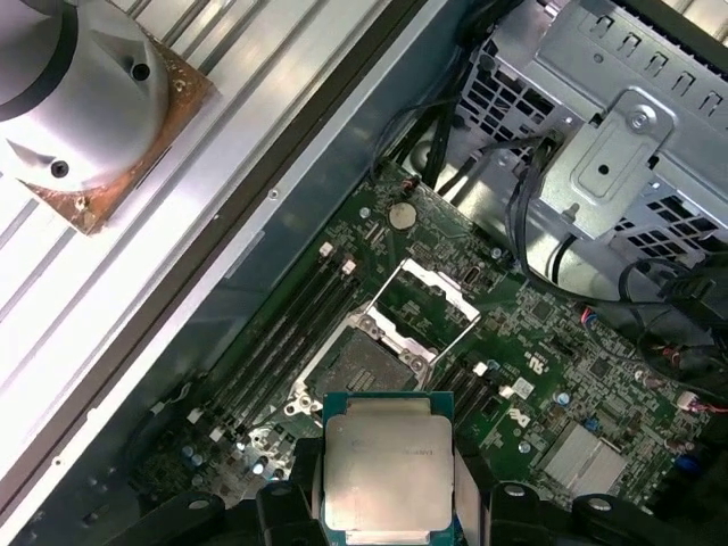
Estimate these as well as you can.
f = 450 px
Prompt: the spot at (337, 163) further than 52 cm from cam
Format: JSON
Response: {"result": false}

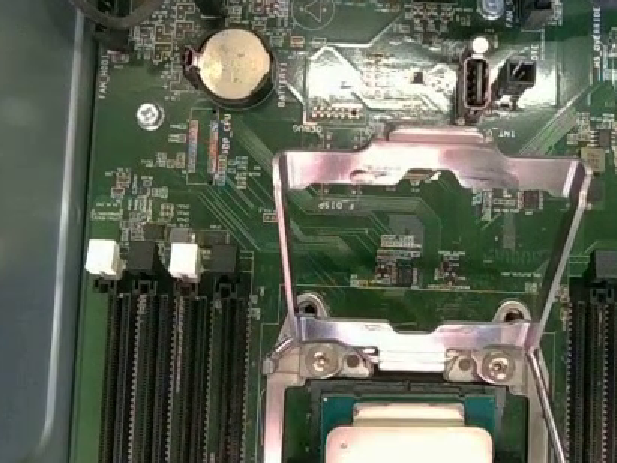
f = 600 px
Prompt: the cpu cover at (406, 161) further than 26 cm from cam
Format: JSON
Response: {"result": false}

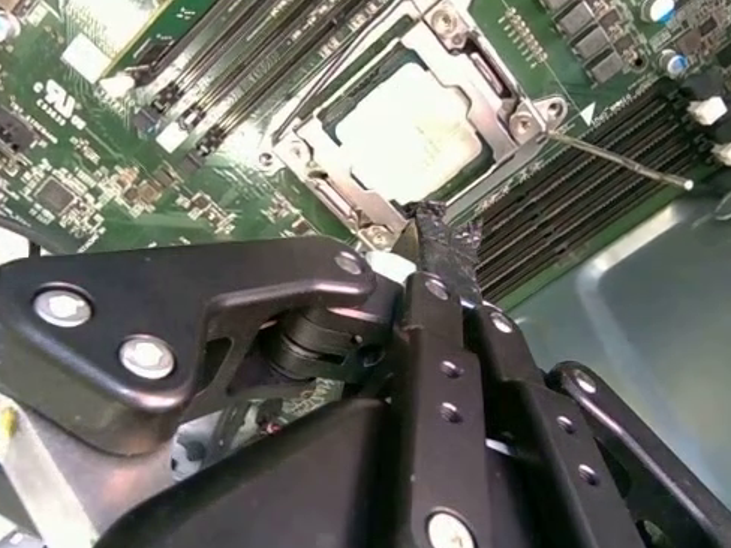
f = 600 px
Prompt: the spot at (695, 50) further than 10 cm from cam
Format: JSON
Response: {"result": true}

